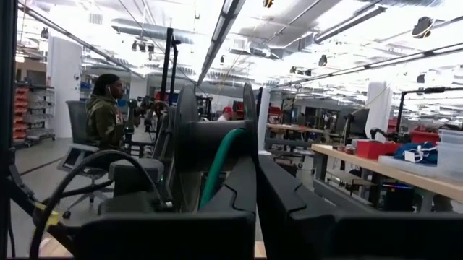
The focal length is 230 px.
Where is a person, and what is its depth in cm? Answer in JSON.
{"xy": [105, 108], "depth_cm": 224.8}
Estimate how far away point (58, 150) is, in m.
4.251
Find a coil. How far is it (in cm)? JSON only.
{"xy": [228, 147], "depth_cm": 11.3}
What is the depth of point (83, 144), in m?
2.260
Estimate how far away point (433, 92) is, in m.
3.014
